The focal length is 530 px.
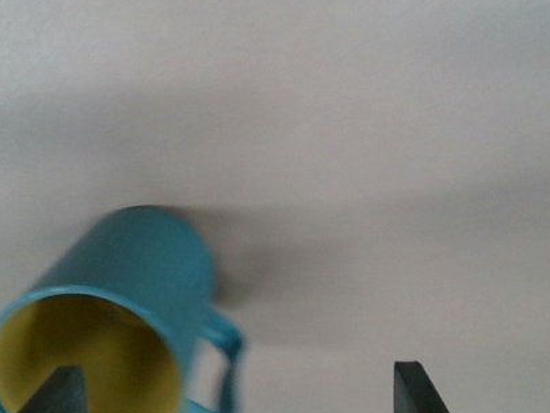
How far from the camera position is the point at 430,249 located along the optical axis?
0.295 meters

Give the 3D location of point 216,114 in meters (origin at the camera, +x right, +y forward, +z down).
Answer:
(-0.031, 0.273, -0.048)

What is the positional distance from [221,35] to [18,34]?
4.04 inches

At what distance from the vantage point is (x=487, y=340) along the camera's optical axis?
0.313 meters

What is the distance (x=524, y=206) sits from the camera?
28.4cm

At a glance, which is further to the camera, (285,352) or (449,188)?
(285,352)

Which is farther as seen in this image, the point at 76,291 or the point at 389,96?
the point at 389,96

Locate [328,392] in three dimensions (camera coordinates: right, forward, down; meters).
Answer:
(0.033, 0.328, 0.114)

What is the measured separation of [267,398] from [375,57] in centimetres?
21.4

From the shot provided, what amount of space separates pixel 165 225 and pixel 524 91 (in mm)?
197

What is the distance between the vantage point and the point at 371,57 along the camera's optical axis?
0.857ft

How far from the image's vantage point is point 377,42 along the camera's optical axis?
10.19 inches

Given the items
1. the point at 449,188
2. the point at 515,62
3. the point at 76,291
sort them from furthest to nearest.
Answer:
the point at 449,188 → the point at 515,62 → the point at 76,291

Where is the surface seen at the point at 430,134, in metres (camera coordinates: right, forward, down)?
(0.081, 0.273, -0.038)

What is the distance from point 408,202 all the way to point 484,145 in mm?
49

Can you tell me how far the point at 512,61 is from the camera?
259 mm

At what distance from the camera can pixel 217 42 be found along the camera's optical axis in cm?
26.1

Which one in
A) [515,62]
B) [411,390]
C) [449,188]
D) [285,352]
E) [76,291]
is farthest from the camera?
[285,352]

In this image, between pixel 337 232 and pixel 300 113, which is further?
pixel 337 232

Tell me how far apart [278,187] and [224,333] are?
8.7cm

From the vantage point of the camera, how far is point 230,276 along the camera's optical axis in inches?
11.91

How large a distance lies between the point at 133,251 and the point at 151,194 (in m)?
0.057

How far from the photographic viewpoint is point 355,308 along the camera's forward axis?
308 mm
